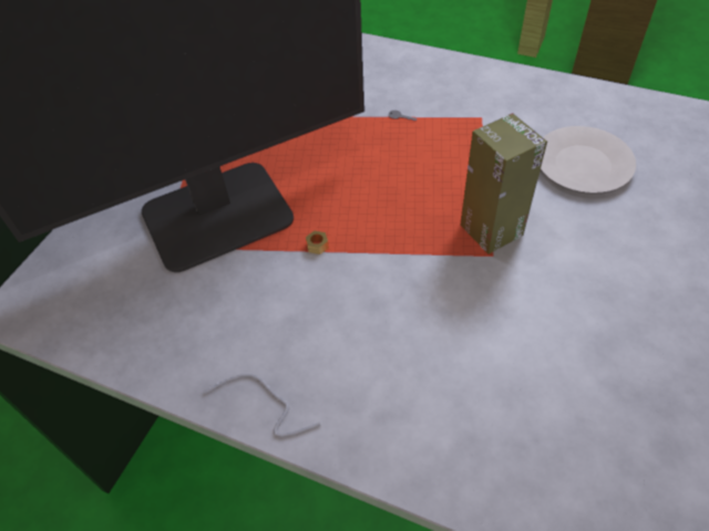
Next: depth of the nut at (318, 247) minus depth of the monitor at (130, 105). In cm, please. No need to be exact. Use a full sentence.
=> Relative to the monitor at (130, 105), the nut at (318, 247) is further back by 15 centimetres.
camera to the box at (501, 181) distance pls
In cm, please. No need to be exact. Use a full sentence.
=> The range from the camera to the box at (501, 181) is 86 centimetres.
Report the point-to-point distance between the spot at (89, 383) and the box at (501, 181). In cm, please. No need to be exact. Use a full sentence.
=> Measured in 3D, the distance from the spot at (89, 383) to the box at (501, 181) is 63 centimetres.
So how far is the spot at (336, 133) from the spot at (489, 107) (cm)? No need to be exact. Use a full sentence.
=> Measured in 3D, the distance from the spot at (336, 133) to the spot at (489, 107) is 29 centimetres.
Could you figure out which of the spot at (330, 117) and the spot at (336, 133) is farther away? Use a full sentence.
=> Of the spot at (330, 117) and the spot at (336, 133), the camera is farther from the spot at (336, 133).
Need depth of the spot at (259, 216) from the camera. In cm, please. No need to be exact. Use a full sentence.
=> The picture puts the spot at (259, 216) at a depth of 103 centimetres.
